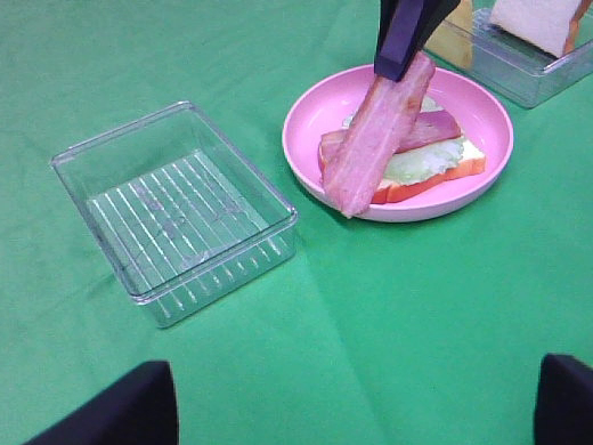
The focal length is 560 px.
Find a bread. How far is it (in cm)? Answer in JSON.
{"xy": [546, 23], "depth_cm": 62.4}
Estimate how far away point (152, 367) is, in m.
0.11
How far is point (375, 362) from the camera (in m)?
0.40
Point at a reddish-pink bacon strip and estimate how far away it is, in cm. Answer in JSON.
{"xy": [387, 113], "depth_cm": 42.6}
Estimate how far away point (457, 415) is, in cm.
37.2
